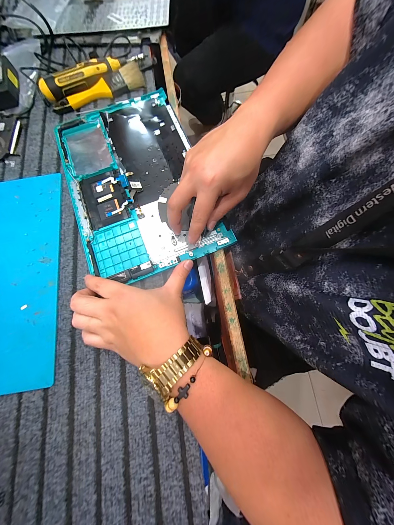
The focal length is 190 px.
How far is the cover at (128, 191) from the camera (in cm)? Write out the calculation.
Edge pixels: (108, 105), (170, 268)
Real span parallel to the image plane ~ 30.8 cm
Span in pixels = sqrt((170 - 108)**2 + (268 - 105)**2) = 174 px
Depth = focal length * real span / span in pixels = 190 * 30.8 / 174 = 33.6 cm
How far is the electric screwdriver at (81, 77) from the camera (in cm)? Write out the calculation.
Edge pixels: (41, 93), (122, 62)
Real span parallel to the image plane ~ 17.4 cm
Span in pixels = sqrt((122 - 41)**2 + (93 - 62)**2) = 87 px
Depth = focal length * real span / span in pixels = 190 * 17.4 / 87 = 38.0 cm
